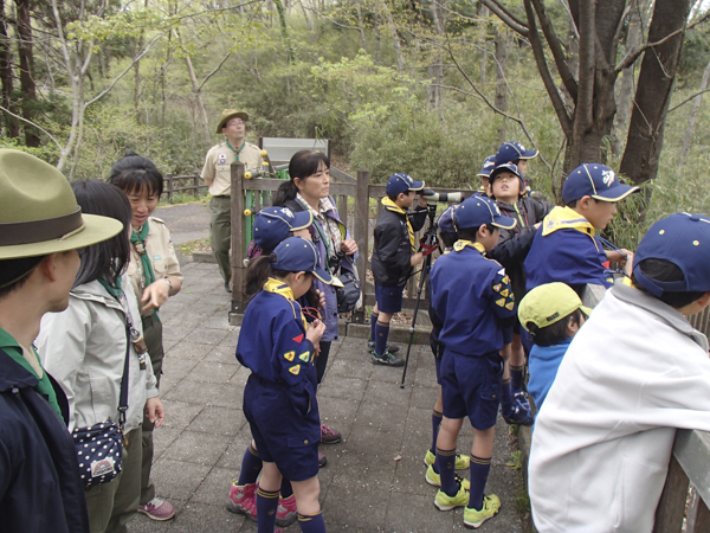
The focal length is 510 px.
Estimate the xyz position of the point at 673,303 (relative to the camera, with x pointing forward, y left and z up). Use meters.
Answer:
(1.43, -0.89, -0.10)

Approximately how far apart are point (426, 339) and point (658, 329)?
13.0 feet

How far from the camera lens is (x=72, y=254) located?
131 centimetres

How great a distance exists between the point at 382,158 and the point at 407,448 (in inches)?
360

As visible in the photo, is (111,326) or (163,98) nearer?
(111,326)

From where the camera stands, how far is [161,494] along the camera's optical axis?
10.3 feet

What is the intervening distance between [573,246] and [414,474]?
1.76m

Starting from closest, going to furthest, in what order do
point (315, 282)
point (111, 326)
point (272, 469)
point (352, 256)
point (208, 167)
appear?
point (111, 326) < point (272, 469) < point (315, 282) < point (352, 256) < point (208, 167)

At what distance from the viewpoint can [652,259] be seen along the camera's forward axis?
1435mm

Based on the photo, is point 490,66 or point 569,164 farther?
point 490,66

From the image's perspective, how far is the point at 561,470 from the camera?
5.17 feet

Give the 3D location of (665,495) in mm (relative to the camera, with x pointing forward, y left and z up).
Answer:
(1480, -899, -663)

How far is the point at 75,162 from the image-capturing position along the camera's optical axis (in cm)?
992

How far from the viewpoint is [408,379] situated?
181 inches

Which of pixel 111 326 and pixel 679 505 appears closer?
pixel 679 505

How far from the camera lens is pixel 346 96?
2088 cm

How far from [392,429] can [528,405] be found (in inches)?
40.5

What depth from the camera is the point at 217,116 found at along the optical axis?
27.3m

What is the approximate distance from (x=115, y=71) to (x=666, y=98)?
25124 mm

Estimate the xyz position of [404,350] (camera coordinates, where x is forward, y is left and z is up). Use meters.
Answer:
(5.20, -0.50, -0.85)

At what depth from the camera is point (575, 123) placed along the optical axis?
436cm

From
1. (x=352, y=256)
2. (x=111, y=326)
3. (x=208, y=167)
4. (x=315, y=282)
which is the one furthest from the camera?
(x=208, y=167)

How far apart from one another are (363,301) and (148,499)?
305cm
